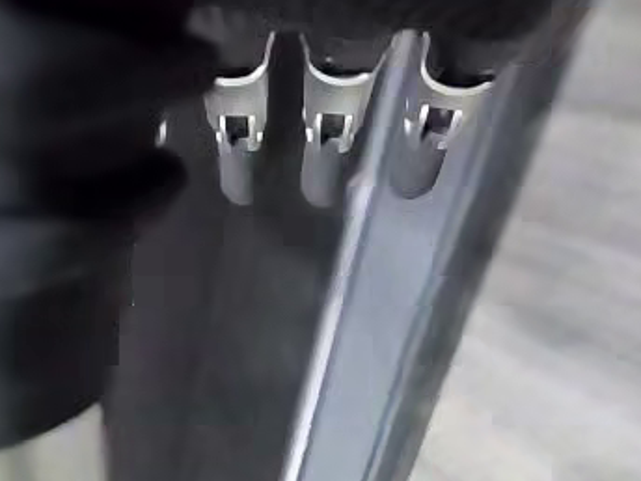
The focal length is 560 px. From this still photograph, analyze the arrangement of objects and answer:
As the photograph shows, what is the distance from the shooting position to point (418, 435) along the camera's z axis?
0.65m

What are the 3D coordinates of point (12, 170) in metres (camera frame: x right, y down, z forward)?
(-0.027, -0.006, 0.047)

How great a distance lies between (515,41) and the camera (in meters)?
0.10

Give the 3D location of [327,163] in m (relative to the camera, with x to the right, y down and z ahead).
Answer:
(0.001, -0.023, 0.174)

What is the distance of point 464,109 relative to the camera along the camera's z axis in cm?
13.7

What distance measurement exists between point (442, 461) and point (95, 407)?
0.66m

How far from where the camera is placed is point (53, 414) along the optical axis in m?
0.06

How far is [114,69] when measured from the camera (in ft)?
0.16

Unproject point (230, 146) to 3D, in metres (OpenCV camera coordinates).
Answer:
(-0.026, -0.027, 0.162)

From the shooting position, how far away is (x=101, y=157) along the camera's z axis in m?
0.05

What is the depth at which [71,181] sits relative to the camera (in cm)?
5.0

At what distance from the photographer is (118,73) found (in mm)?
50

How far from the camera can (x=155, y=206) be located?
2.37 inches

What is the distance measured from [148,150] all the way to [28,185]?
1.4cm

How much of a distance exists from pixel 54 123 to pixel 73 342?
0.074 feet
